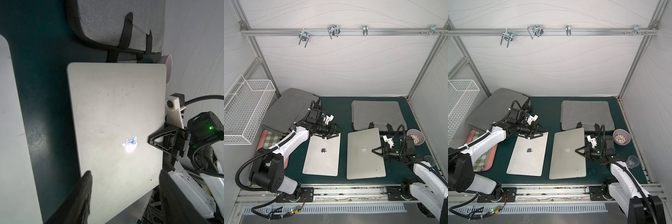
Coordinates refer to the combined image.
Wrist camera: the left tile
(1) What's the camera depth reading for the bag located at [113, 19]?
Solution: About 9.7 inches.
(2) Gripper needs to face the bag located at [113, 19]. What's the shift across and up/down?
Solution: Left 1.0 inches, then up 4.9 inches.
